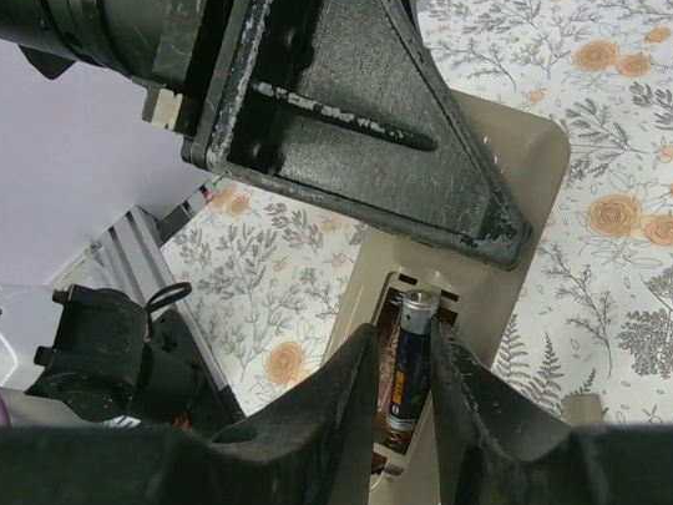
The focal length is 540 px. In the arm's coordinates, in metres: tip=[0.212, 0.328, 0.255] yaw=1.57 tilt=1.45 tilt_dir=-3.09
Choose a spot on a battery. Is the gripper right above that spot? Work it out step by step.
Battery: pixel (410, 388)
Going straight down, the gripper lands at: (405, 337)
Gap right in the image ≈ -0.004 m
Gap up in the image ≈ -0.011 m
Image right, in the arm's axes = (cos(yaw), sin(yaw)) = (cos(1.57), sin(1.57)) = (0.001, 1.000)
Image up, in the arm's axes = (-sin(yaw), cos(yaw)) = (-1.000, 0.001)
Move = gap right × image right + gap up × image up = -0.004 × (0.001, 1.000) + (-0.011) × (-1.000, 0.001) = (0.011, -0.004) m
Target = tip + move = (0.212, 0.328) + (0.011, -0.004) = (0.223, 0.324) m
Length of the move = √(0.011² + (-0.004)²) = 0.012 m
Lined up (within 0.02 m)? 0.012 < 0.02, so yes
